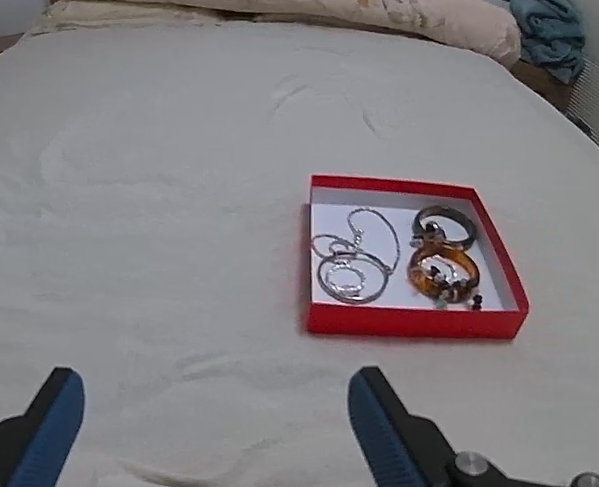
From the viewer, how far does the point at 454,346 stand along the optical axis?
0.383 m

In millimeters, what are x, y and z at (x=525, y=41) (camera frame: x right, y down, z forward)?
(977, -820, 1599)

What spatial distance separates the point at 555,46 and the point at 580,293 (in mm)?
1555

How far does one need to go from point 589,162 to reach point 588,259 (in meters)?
0.366

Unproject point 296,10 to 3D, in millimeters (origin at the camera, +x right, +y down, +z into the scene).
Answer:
(15, -765, 1370)

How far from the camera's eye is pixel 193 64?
980 millimetres

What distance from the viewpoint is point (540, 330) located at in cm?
40.6

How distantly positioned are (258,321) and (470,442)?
0.677ft

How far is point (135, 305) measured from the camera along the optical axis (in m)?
0.390

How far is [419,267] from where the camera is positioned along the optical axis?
441 millimetres

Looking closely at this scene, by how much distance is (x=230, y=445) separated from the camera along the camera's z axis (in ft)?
0.969

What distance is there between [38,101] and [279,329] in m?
0.762

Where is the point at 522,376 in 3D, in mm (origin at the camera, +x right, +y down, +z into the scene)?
(203, 114, 361)

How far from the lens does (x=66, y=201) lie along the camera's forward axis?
512 mm

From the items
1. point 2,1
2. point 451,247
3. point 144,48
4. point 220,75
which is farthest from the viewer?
point 2,1

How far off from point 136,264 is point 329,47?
96.6 centimetres

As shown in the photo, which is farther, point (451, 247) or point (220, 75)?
point (220, 75)

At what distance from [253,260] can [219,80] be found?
580 millimetres

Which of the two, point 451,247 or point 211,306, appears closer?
point 211,306

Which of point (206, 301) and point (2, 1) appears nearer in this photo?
point (206, 301)

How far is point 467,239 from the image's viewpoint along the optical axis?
0.491 metres

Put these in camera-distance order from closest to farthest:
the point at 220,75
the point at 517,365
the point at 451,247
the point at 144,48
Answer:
the point at 517,365 < the point at 451,247 < the point at 220,75 < the point at 144,48

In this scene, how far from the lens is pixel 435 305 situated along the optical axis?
0.422 metres
